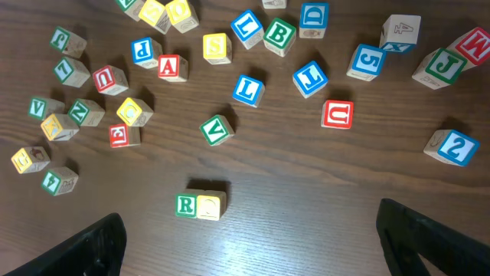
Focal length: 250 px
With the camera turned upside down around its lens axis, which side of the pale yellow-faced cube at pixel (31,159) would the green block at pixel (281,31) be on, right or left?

Left.

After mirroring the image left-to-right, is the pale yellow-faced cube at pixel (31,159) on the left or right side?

Right.

